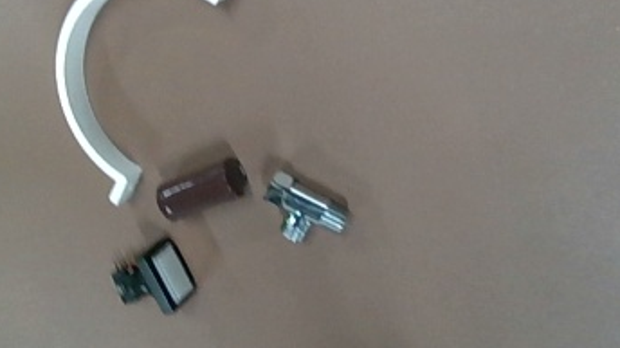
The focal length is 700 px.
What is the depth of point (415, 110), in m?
0.455
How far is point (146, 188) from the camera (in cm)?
53.3
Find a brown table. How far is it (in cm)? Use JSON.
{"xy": [568, 0], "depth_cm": 40.7}
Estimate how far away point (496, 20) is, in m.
0.422
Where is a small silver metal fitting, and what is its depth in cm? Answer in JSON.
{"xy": [309, 208], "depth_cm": 48.3}
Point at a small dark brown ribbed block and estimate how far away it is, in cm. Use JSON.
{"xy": [199, 184], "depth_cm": 49.4}
